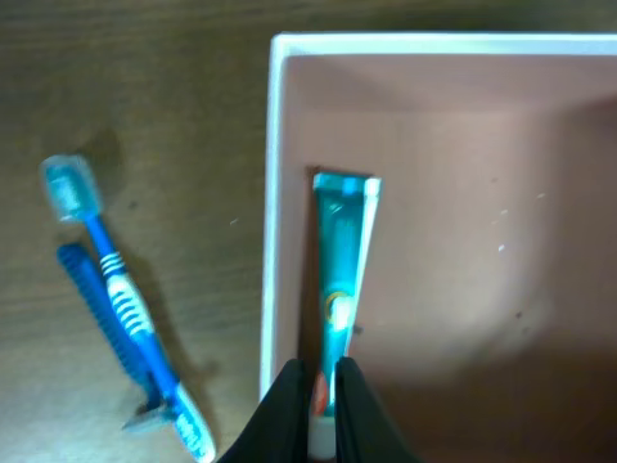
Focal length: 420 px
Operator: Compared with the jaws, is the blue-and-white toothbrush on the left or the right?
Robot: Relative to my fingers, the blue-and-white toothbrush is on my left.
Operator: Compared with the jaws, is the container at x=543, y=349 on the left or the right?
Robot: Relative to my fingers, the container is on my right.
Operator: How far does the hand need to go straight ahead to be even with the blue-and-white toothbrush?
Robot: The approach depth from the fingertips to the blue-and-white toothbrush is about 5.3 in.
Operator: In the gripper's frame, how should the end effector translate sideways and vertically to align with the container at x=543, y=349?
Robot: The sideways and vertical offset from the gripper's axis to the container at x=543, y=349 is 4.7 in to the right and 3.3 in down.
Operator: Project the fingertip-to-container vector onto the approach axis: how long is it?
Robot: For the fingertips to be even with the container, the arm must advance 4.1 in.
